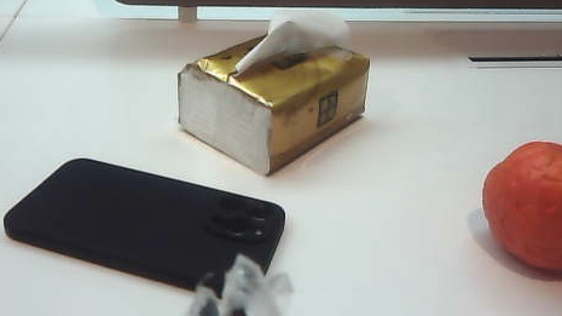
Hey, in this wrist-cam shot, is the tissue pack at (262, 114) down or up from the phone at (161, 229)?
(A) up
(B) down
(A) up
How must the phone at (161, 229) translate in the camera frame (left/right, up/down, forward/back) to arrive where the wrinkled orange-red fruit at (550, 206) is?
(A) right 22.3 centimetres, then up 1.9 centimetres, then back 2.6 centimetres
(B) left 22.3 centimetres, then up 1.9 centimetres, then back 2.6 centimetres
(A) right 22.3 centimetres, then up 1.9 centimetres, then back 2.6 centimetres
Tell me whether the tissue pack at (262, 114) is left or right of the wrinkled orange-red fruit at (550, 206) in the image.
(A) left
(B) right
(A) left
